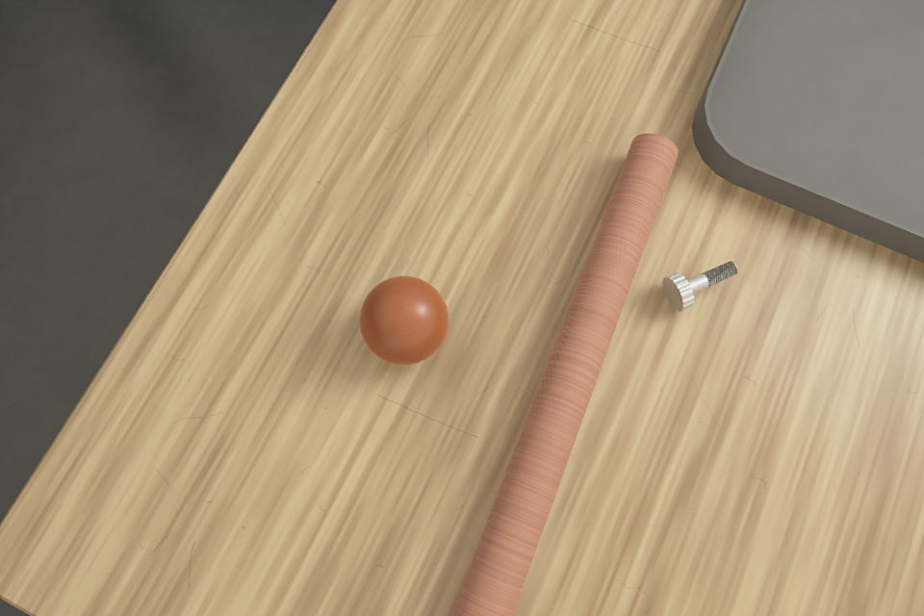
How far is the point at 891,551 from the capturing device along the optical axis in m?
0.32

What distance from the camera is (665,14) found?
0.41 m

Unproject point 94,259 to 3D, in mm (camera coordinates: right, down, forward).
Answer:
(-663, -88, 1244)

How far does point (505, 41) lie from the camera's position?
0.40 metres

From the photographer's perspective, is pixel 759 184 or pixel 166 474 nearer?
pixel 166 474

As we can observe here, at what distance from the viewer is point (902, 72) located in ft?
1.29

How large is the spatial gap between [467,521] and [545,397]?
70 millimetres

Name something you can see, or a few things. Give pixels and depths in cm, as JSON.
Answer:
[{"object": "ball", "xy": [403, 320], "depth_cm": 31.0}]

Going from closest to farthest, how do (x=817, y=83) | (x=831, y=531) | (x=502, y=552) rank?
1. (x=502, y=552)
2. (x=831, y=531)
3. (x=817, y=83)

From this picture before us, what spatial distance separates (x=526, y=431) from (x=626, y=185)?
0.14 m

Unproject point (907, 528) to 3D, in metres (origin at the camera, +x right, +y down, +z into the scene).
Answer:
(0.211, 0.105, 0.326)

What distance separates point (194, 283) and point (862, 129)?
37.2 cm

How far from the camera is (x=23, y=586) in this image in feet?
1.04

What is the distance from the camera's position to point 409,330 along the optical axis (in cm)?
31.0

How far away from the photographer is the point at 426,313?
0.31 metres

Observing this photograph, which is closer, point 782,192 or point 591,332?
point 591,332

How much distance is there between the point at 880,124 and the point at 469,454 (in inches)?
11.46

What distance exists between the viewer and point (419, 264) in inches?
14.24
